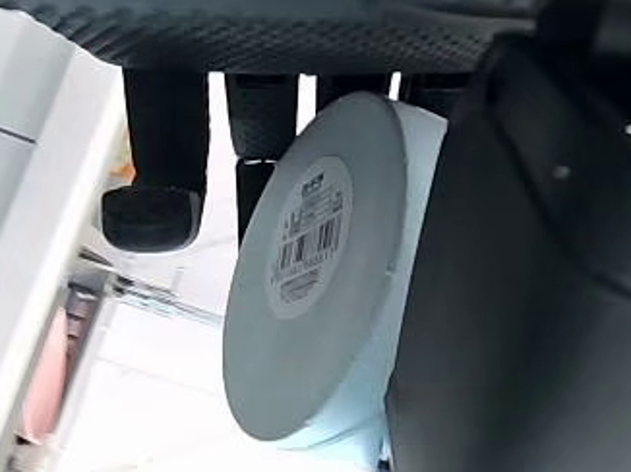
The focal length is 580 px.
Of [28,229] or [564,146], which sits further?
[28,229]

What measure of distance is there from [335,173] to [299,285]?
0.020m

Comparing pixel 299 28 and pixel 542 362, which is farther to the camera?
pixel 299 28

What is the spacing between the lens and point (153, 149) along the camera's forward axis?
12.9 centimetres

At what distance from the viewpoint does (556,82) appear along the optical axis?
0.043 meters

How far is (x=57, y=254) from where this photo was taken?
1.589 feet

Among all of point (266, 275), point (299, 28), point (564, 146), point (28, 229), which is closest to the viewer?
point (564, 146)

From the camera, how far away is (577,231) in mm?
40

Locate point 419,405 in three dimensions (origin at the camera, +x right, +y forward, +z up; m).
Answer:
(0.011, 0.061, -0.018)

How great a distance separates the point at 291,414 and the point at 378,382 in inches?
0.66

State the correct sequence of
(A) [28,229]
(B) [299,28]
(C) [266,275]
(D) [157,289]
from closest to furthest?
(B) [299,28] → (C) [266,275] → (A) [28,229] → (D) [157,289]

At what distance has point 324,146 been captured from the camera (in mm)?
105

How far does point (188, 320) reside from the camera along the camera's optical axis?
1.018 m

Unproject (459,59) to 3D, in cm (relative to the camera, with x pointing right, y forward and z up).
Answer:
(2.5, 10.0, 3.0)

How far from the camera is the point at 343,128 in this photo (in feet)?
0.329

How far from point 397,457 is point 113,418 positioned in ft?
3.331

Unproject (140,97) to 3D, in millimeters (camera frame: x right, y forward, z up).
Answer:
(-38, 124, 30)

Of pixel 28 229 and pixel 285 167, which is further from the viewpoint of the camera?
pixel 28 229

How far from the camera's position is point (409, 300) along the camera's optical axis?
0.067 meters

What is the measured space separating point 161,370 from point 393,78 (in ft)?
3.154

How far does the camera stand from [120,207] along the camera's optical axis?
0.418 ft

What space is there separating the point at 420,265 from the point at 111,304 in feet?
3.303
